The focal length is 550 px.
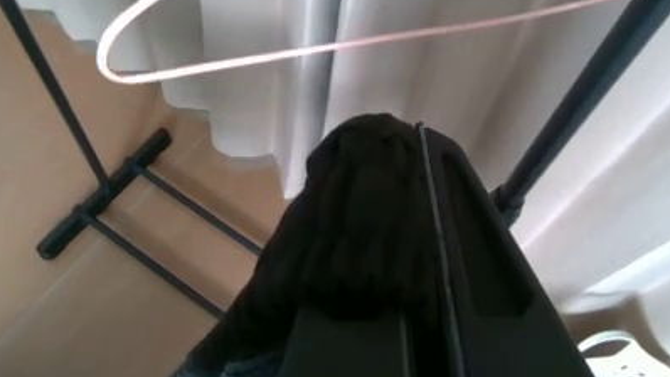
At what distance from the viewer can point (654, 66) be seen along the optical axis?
596 mm

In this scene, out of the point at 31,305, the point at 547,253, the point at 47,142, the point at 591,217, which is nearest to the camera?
the point at 591,217

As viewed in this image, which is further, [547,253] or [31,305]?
[31,305]

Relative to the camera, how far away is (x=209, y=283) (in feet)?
4.09

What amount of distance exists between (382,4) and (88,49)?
42.67 inches

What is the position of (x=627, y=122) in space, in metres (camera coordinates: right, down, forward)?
(0.384, -0.088, 0.698)

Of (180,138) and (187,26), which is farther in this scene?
(180,138)

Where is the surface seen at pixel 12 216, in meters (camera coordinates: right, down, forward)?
(-0.739, 0.063, 1.290)

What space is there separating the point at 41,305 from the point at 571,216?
108.7 centimetres

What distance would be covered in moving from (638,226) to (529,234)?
270 mm

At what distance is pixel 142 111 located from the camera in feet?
4.74

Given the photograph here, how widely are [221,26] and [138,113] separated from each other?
1.821ft

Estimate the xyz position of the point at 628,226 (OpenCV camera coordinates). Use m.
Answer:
(0.431, 0.055, 0.783)

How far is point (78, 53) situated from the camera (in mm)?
1521

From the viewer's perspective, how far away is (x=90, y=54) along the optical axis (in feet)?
4.96

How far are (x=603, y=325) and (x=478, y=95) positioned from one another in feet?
1.81

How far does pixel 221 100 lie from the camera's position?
1.18m

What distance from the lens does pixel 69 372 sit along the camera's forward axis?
45.04 inches

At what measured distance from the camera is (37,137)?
1.39 metres

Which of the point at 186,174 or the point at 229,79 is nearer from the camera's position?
the point at 229,79

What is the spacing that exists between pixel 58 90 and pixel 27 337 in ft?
1.76

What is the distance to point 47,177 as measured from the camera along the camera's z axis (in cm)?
134.4

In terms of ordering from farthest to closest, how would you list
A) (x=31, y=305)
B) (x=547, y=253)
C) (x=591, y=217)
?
(x=31, y=305) > (x=547, y=253) > (x=591, y=217)
